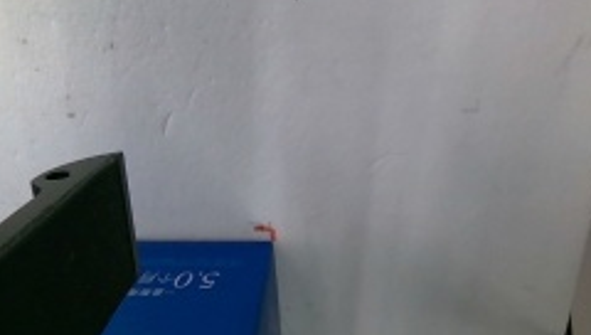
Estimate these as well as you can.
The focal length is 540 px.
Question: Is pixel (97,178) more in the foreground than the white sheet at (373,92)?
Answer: yes

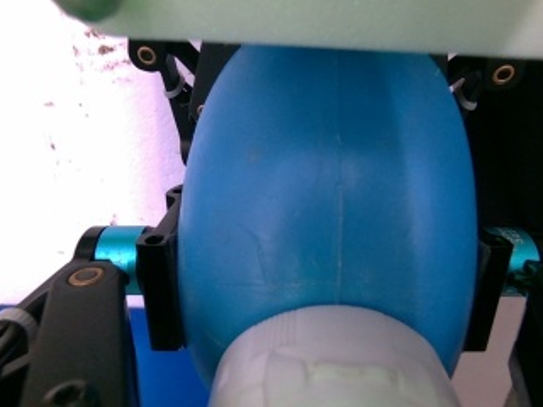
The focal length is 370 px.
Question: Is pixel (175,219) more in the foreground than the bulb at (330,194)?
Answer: no

